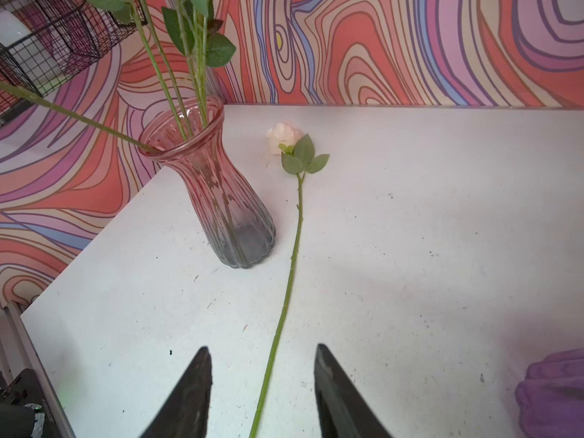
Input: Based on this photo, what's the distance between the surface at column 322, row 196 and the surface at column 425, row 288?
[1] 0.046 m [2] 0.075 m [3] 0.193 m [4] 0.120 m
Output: 3
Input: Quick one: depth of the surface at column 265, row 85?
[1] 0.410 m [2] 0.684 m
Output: 2
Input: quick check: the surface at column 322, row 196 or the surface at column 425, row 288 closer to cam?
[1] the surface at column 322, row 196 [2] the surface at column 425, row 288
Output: 2
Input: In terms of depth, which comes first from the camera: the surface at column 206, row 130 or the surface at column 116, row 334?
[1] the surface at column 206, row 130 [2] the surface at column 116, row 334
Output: 1
